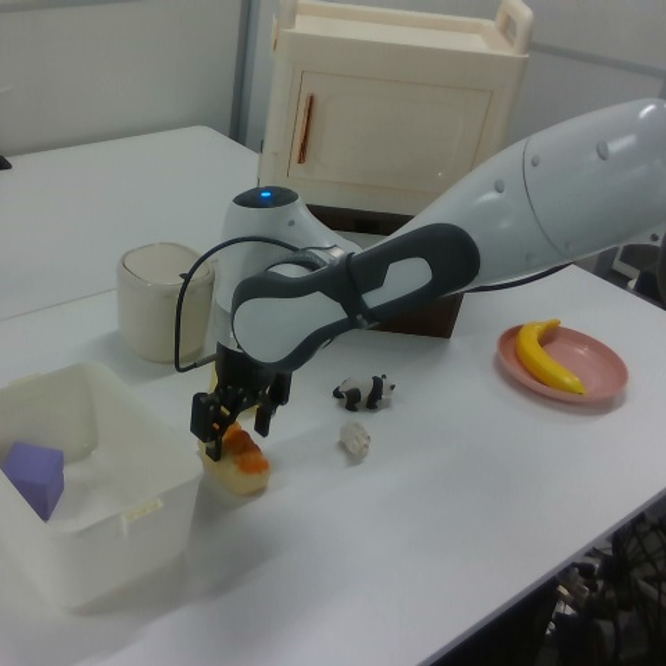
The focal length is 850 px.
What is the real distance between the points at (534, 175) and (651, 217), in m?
0.089
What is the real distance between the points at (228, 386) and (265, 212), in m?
0.231
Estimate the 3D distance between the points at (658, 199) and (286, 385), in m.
0.533
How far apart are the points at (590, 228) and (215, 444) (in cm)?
53.3
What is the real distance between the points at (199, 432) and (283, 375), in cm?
13.0
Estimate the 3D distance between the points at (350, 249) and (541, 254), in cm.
22.5
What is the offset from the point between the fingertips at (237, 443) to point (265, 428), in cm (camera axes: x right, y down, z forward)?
3.6, -1.8, 1.0
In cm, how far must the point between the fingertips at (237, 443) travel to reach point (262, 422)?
4.3
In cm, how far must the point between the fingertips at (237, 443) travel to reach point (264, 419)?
4.5
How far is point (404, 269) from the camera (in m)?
0.707
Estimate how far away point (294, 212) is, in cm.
86.4
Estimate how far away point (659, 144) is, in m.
0.607
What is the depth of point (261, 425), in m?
1.098
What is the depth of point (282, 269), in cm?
81.9
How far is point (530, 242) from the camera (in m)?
0.673
